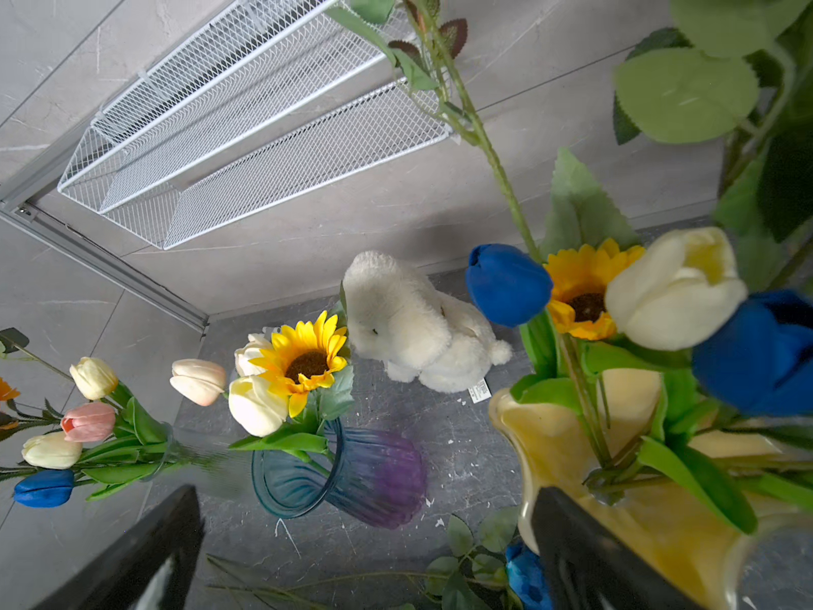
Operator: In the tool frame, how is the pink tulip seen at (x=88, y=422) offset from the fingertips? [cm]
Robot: 27.4 centimeters to the left, 15.0 centimeters down, 17.9 centimeters forward
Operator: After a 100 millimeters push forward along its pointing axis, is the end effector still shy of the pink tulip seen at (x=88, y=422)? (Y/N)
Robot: Y
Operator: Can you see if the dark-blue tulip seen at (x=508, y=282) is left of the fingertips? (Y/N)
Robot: N
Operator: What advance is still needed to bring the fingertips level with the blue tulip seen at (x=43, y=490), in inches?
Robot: approximately 5.8 inches
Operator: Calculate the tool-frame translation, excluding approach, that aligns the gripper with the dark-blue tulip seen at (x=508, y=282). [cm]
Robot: 6.1 centimeters to the right, 2.6 centimeters up
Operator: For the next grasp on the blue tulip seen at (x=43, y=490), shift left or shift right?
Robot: left
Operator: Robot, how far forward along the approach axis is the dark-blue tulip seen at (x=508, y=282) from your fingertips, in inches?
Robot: approximately 3.3 inches
